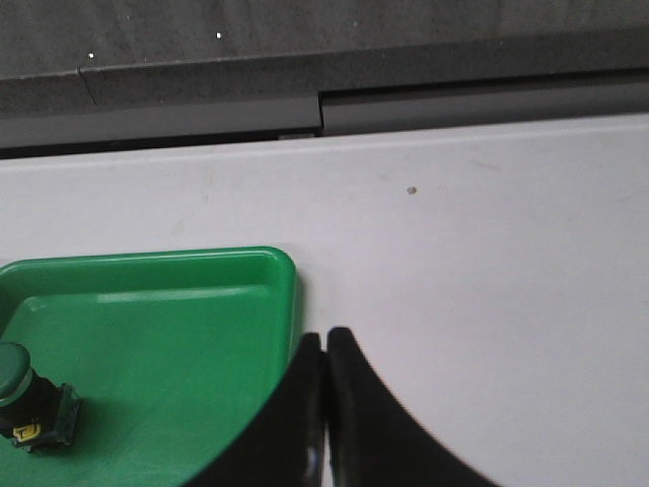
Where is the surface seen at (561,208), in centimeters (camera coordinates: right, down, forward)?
(20.8, -2.0, 43.6)

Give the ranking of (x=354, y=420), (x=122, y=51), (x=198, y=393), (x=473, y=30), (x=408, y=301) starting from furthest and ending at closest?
1. (x=122, y=51)
2. (x=473, y=30)
3. (x=408, y=301)
4. (x=198, y=393)
5. (x=354, y=420)

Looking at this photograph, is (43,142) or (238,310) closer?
(238,310)

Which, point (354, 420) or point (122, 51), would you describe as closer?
point (354, 420)

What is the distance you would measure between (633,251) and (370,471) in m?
0.413

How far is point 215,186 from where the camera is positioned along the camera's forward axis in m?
0.498

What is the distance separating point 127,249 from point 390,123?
29.5cm

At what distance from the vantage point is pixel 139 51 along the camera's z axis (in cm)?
49.8

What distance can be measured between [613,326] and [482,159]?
0.199 meters

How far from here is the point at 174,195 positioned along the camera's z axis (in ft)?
1.618

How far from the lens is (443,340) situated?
0.356 meters

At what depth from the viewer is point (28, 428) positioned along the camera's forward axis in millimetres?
293

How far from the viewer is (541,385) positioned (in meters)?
0.327

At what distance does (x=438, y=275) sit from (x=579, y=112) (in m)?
0.269

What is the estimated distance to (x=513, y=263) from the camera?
1.308 feet

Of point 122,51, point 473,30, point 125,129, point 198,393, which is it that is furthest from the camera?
point 125,129

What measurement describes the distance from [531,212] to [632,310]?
11.3cm

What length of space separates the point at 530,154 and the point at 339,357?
0.453m

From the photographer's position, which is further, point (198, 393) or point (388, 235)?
point (388, 235)

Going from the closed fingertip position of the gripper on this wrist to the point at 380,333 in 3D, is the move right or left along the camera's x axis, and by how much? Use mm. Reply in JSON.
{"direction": "right", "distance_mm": 40}

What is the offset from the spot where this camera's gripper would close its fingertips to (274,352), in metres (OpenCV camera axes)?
(-0.034, 0.049, 0.218)

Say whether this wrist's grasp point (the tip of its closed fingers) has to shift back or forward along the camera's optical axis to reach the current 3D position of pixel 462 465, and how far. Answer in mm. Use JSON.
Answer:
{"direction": "back", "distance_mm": 52}

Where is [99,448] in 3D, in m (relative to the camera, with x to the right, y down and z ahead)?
(-0.140, 0.137, 0.319)

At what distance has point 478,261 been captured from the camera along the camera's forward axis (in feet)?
1.323

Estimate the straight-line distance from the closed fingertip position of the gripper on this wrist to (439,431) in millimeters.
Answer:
226

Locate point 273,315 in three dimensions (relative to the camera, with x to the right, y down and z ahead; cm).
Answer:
(-3.6, 6.3, 37.9)

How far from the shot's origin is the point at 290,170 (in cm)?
50.4
